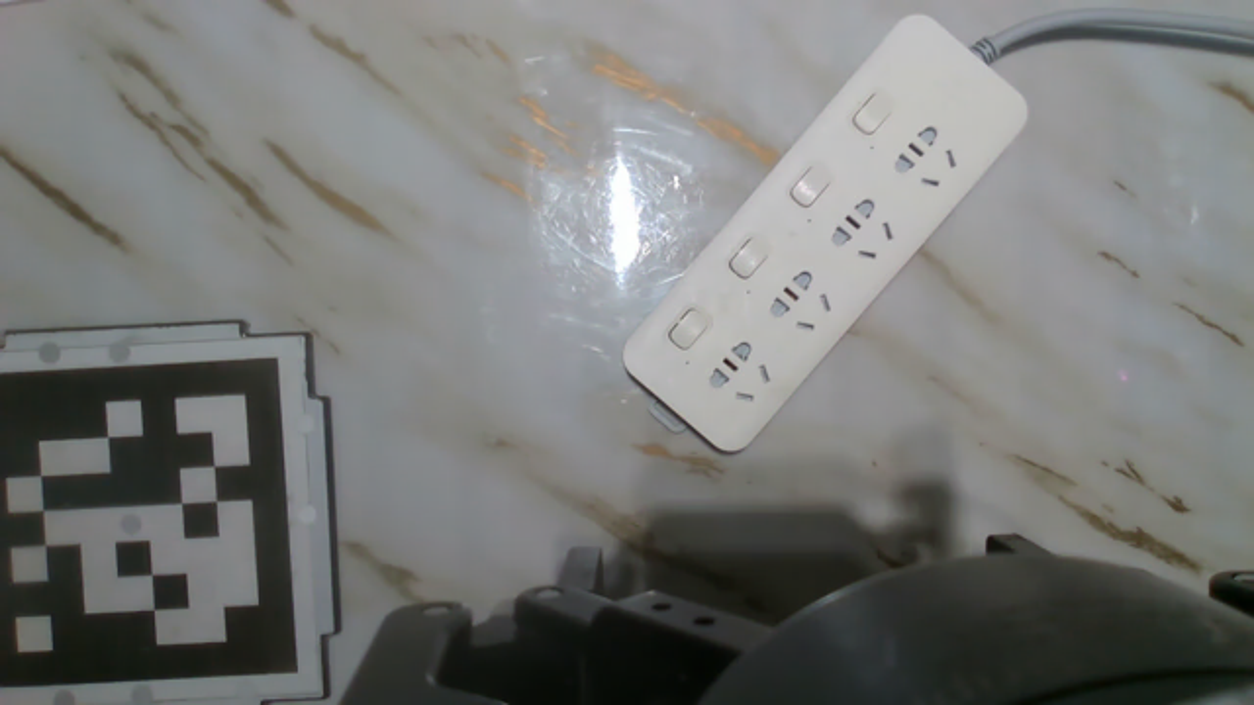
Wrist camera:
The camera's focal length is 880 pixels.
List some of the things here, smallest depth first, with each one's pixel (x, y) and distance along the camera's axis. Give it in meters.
white power strip: [908, 138]; 0.396 m
black and white marker board: [165, 519]; 0.426 m

